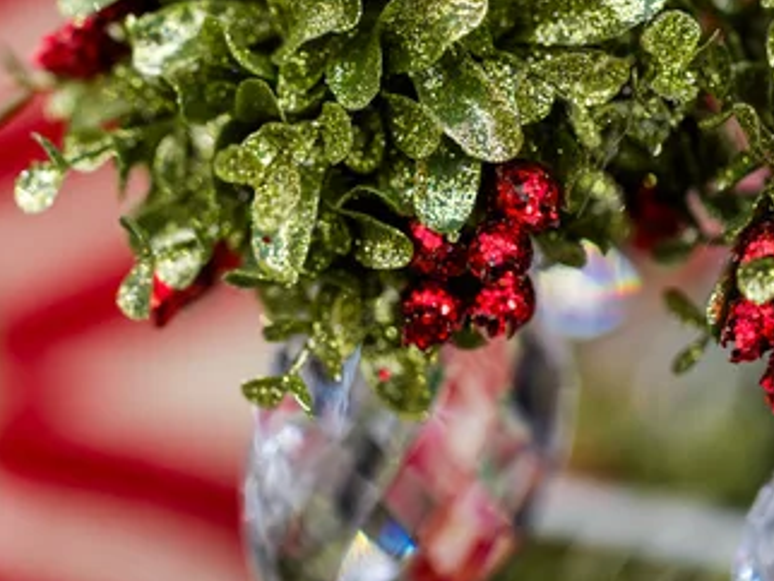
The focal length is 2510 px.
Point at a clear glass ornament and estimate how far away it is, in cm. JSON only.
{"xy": [400, 493], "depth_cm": 33.1}
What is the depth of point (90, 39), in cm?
30.8
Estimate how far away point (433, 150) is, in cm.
27.7
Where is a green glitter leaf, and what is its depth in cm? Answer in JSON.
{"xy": [602, 3], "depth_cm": 27.9}
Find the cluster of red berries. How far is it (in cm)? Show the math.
Pixel: (481, 262)
Edge pixels: (417, 346), (551, 176)
Span in the image = sqrt((551 - 417)^2 + (346 - 176)^2) = 216 px
Real span ≈ 2.4 cm
Depth = focal length * real span / span in the image = 2510 * 2.4 / 216 = 27.9 cm
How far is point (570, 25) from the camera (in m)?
0.280
